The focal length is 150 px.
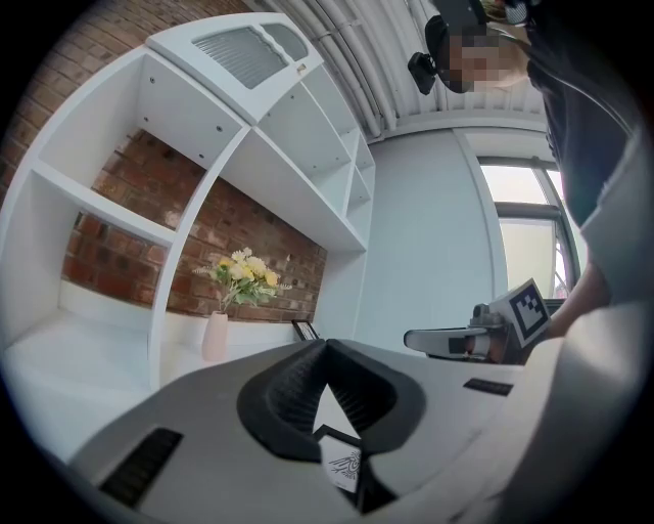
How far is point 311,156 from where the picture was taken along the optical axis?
620 mm

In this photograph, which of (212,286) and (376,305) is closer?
(212,286)

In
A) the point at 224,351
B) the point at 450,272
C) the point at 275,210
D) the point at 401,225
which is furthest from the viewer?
the point at 401,225

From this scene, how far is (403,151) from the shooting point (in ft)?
3.938

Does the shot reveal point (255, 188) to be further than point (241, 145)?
Yes

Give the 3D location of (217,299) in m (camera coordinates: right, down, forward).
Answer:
(-0.380, 0.138, 0.468)

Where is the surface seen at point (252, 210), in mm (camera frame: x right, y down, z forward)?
(-291, -201, 572)

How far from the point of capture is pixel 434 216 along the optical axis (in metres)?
0.895

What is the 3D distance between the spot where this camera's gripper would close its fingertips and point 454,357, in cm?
15.5

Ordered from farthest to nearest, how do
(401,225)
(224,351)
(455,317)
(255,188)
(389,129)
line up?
(389,129) > (401,225) > (455,317) > (255,188) > (224,351)

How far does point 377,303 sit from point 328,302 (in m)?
0.337

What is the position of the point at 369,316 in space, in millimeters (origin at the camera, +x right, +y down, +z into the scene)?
(276, 354, 910)

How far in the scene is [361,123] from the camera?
114.9 centimetres

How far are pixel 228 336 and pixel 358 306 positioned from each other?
553 millimetres

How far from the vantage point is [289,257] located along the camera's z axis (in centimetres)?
75.7

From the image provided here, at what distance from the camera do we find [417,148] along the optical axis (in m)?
1.133

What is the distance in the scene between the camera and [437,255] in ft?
2.694

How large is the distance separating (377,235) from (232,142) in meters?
1.013

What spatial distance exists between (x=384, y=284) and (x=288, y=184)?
802 millimetres

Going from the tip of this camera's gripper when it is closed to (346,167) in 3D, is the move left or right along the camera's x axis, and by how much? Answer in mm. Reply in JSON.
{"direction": "right", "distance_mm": 87}

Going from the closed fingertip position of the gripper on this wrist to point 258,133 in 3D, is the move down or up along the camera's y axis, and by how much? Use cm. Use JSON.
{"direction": "up", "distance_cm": 31.2}

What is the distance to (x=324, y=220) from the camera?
56.7cm

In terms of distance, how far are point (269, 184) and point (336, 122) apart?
625 mm

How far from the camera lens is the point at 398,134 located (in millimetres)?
1249

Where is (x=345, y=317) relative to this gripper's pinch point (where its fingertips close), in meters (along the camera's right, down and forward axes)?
(0.093, 0.227, 0.607)

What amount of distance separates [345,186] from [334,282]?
476mm

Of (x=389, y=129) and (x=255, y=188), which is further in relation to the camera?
(x=389, y=129)
